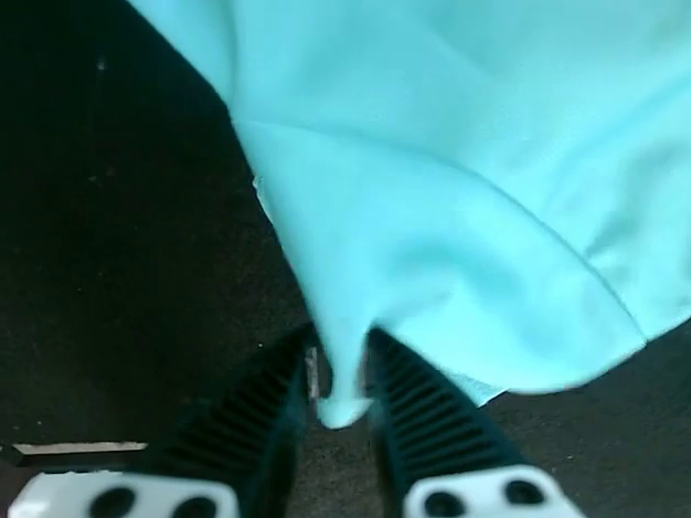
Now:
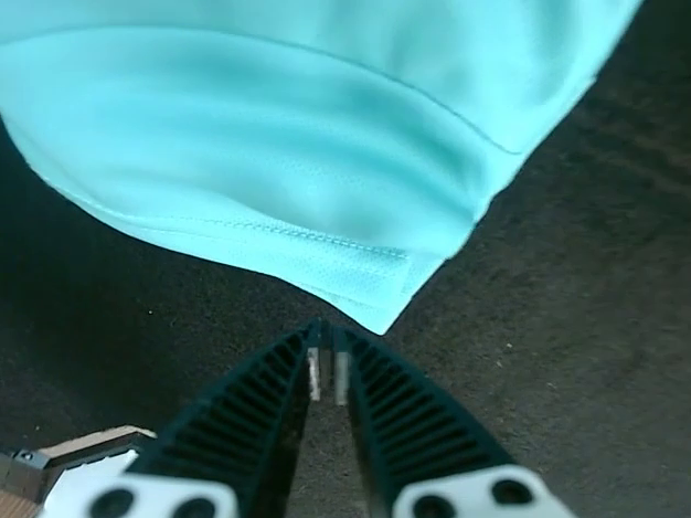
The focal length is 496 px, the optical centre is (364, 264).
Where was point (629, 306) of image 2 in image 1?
[669, 450]
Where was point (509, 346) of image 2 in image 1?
[565, 459]
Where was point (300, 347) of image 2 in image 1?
on the gripper
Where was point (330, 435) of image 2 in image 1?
[364, 499]
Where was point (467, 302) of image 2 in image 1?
[553, 415]
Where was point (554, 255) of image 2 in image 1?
[637, 397]
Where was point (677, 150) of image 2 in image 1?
out of view
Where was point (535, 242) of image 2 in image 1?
[630, 383]
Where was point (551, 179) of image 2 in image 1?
[664, 341]
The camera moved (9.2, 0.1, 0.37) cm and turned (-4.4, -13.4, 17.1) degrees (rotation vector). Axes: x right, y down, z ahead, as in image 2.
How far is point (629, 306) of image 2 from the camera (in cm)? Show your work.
Match in image 1: (669, 450)
Lens distortion: small
With the camera's turn undone = (669, 450) rotated by (4.4, 13.4, -17.1) degrees = (897, 308)
Parallax in x = 897 - 629 = 268 px
Pixels from centre = 897 - 364 = 533 px
Depth = (focal length * move right - pixels from centre * move ahead) / parallax = (496 * 9.2 - 533 * 0.37) / 268 = (4563.2 - 197.21) / 268 = 4365.99 / 268 = 16.3 cm
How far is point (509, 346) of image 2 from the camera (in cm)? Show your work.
Match in image 1: (565, 459)
Lens distortion: small
With the camera's turn undone = (565, 459) rotated by (4.4, 13.4, -17.1) degrees = (761, 348)
Parallax in x = 761 - 509 = 252 px
Pixels from centre = 761 - 364 = 397 px
Depth = (focal length * move right - pixels from centre * move ahead) / parallax = (496 * 9.2 - 397 * 0.37) / 252 = (4563.2 - 146.89) / 252 = 4416.31 / 252 = 17.5 cm
